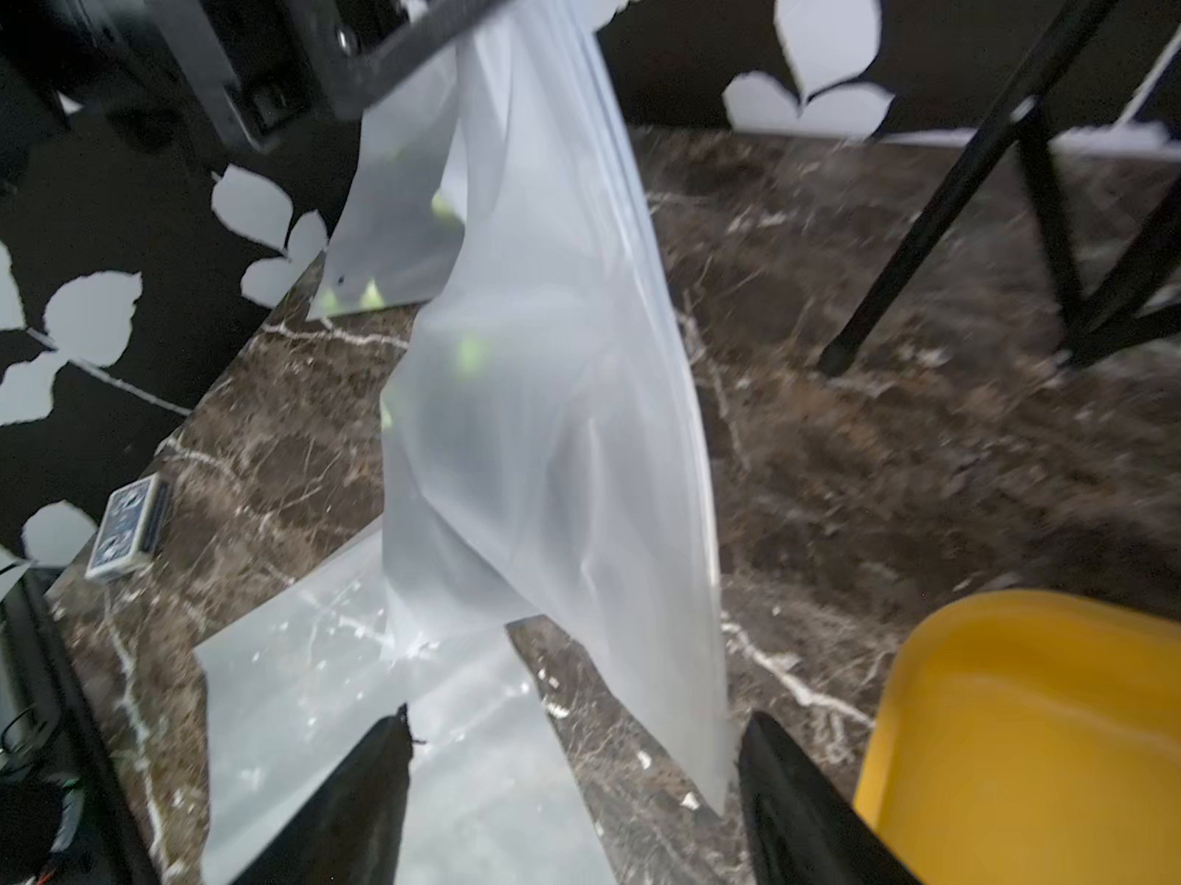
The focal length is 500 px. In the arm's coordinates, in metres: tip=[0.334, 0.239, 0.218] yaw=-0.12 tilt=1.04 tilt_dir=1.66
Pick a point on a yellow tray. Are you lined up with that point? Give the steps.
Yellow tray: pixel (1076, 745)
Where the gripper would land if lowered vertically: (696, 762)
Offset right in the image: about 0.160 m
Offset up in the image: about 0.006 m
Image right, in the arm's axes = (cos(yaw), sin(yaw)) = (cos(-0.12), sin(-0.12)) = (0.993, -0.120)
Image up, in the arm's axes = (-sin(yaw), cos(yaw)) = (0.120, 0.993)
Move = offset right * image right + offset up * image up = 0.160 * (0.993, -0.120) + 0.006 * (0.120, 0.993) = (0.160, -0.013) m
Goal = tip + move = (0.334, 0.239) + (0.160, -0.013) = (0.494, 0.226) m
Distance to move = sqrt(0.160^2 + (-0.013)^2) = 0.161 m
Lined up (within 0.02 m)? 0.161 >= 0.02, so no
